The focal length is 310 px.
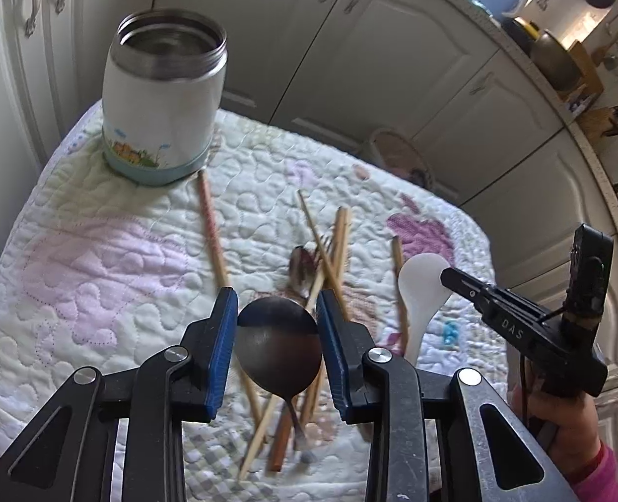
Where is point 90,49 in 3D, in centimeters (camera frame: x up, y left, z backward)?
(38.2, 41.1, -37.7)

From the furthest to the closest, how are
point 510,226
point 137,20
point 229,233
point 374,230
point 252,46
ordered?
1. point 510,226
2. point 252,46
3. point 374,230
4. point 229,233
5. point 137,20

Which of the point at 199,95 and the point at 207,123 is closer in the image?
the point at 199,95

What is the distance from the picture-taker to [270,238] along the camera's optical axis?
27.2cm

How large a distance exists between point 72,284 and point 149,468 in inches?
7.82

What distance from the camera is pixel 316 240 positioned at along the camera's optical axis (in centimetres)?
28.1

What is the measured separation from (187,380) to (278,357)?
0.049 meters

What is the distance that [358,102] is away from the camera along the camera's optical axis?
33.85 inches

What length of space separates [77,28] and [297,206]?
493 millimetres

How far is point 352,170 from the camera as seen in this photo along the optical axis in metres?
0.352

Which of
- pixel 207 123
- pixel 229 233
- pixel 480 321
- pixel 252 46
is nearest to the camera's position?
pixel 207 123

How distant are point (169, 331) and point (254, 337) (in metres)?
0.120

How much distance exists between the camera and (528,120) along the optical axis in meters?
0.807

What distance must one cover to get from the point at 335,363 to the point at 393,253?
10.67 inches

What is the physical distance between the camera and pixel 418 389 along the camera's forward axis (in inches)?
2.71

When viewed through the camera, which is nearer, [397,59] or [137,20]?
[137,20]

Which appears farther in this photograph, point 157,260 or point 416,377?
point 157,260

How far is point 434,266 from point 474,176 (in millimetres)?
1052

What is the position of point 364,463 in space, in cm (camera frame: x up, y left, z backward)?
(-19.5, -5.6, -22.8)

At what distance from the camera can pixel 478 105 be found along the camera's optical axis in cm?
80.2

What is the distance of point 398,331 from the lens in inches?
11.83

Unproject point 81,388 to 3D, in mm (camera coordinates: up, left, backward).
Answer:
(-37, 56, -56)

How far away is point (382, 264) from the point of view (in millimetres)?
327
